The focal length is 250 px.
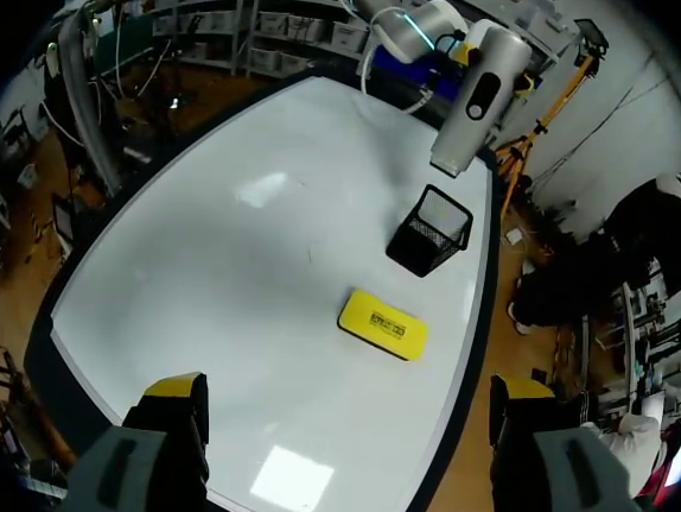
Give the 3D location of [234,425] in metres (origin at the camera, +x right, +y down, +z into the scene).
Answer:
(-0.120, 0.184, 0.211)

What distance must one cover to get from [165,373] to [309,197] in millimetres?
318

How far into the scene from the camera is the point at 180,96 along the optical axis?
154.0 cm

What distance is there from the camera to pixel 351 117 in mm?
525

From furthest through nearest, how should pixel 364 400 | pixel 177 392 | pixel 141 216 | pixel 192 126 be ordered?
pixel 192 126 > pixel 141 216 > pixel 364 400 > pixel 177 392

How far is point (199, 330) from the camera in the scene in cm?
25.2

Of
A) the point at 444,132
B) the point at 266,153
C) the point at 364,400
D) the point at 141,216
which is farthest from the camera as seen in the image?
the point at 266,153

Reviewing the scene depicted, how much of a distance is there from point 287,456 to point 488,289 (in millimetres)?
402

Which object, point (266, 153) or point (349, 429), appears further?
point (266, 153)

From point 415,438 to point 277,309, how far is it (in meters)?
0.243

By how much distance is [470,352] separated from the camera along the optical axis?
0.319 metres

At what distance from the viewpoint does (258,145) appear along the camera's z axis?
412 millimetres

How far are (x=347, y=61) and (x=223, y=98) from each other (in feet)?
3.606

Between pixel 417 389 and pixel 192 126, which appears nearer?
pixel 417 389

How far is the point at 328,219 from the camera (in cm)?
36.8

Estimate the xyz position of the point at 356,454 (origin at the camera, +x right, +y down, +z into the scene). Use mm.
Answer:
(17, 230, 224)

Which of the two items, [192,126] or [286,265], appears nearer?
[286,265]

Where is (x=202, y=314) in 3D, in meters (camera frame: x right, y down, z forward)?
(-0.166, 0.067, 0.262)

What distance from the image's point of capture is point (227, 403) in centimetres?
22.2

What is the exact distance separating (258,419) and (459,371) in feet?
0.902

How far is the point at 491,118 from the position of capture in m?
0.194

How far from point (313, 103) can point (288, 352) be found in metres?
0.537

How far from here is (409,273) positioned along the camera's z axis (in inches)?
14.03
